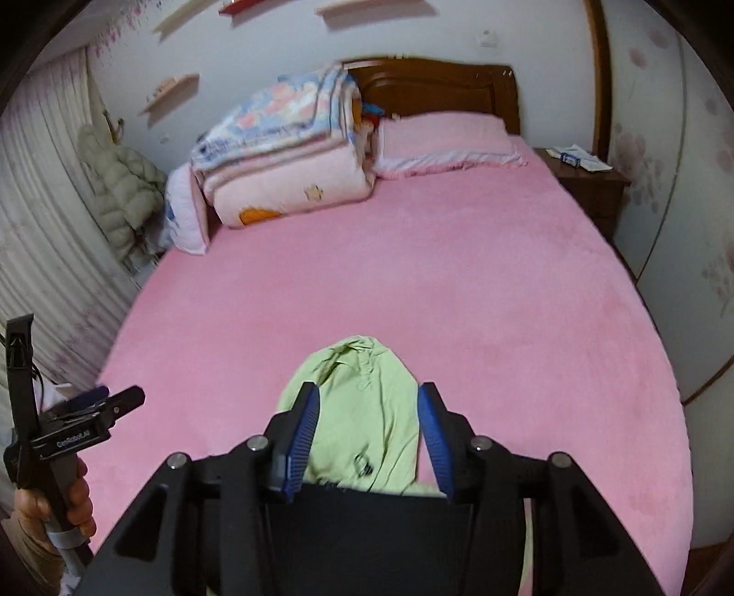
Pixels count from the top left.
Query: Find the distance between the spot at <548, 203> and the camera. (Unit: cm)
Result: 69.4cm
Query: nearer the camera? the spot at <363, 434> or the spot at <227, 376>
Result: The spot at <363, 434>
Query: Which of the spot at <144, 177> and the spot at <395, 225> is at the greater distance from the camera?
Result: The spot at <144, 177>
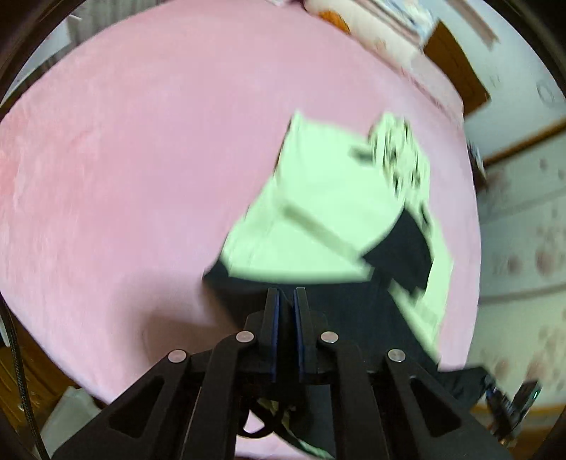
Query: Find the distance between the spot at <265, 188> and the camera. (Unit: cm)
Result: 31.0cm
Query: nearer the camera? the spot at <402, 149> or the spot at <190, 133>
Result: The spot at <190, 133>
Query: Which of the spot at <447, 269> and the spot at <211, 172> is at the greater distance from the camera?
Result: The spot at <447, 269>
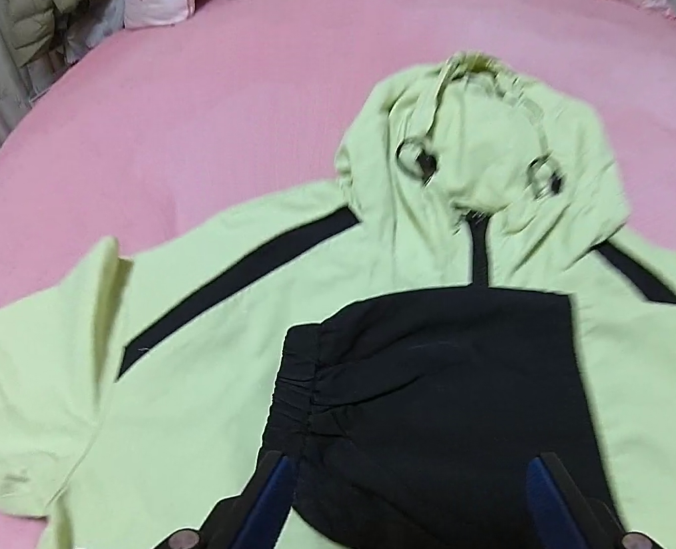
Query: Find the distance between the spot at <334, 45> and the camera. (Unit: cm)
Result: 56.2cm
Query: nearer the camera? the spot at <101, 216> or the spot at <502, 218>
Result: The spot at <502, 218>
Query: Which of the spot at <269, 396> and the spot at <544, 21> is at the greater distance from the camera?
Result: The spot at <544, 21>
